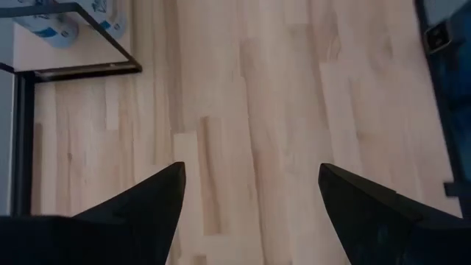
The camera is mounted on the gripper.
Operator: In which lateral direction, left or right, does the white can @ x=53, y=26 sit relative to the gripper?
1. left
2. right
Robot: 1
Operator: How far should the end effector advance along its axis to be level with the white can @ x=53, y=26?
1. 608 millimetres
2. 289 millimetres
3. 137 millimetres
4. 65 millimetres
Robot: 2
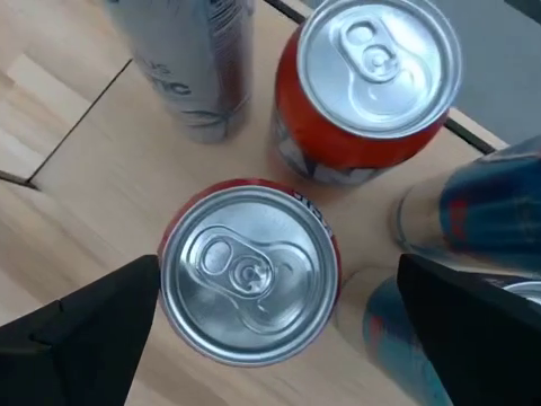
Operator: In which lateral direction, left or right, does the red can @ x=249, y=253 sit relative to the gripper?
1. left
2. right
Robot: 1
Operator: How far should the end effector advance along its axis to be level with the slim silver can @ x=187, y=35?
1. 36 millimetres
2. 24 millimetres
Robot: 1
